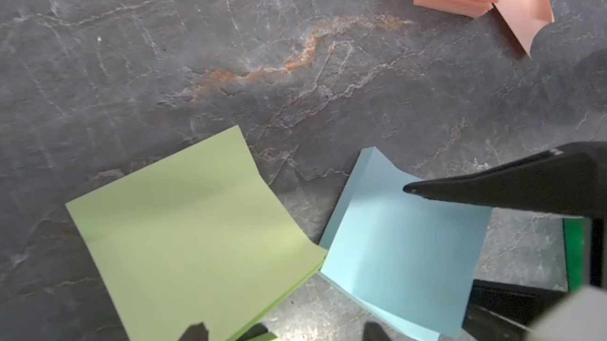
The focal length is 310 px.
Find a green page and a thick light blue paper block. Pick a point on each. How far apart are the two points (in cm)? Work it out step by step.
Green page: at (200, 248), depth ≈ 12.8 cm
Thick light blue paper block: at (401, 242), depth ≈ 15.8 cm
Difference across the image ≈ 9.4 cm
Depth difference = 15.8 − 12.8 = 3.0 cm
Straight-line distance = √(difference across the image² + depth difference²) = √(9.4² + 3.0²) = 9.9 cm
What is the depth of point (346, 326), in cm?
17.5
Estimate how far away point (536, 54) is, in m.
0.310
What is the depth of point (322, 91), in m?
0.188
